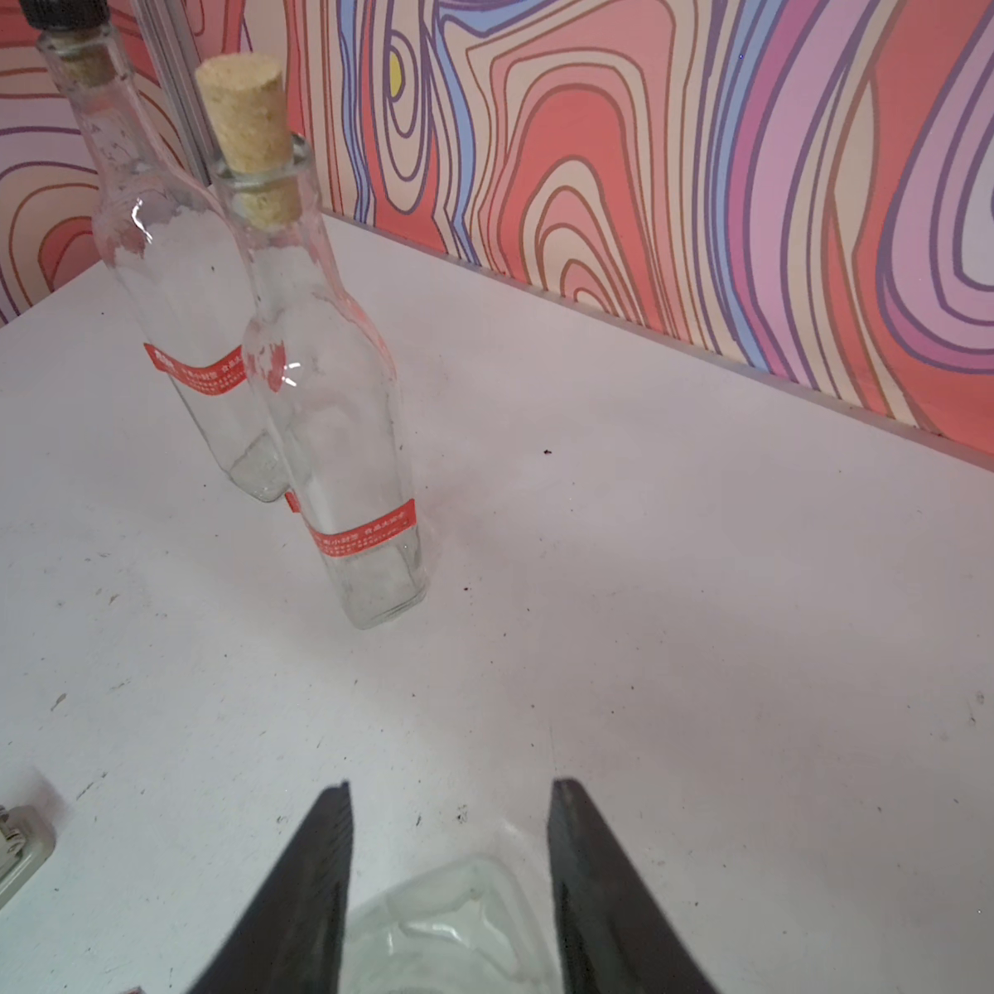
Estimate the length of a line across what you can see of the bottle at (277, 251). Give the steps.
Real size ≈ 27.5 cm
Edge pixels: (209, 59), (404, 609)
Size in the image = √((404 - 209)² + (609 - 59)²) = 584 px
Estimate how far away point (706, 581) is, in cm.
37.5
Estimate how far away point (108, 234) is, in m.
0.266
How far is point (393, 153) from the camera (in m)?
0.559
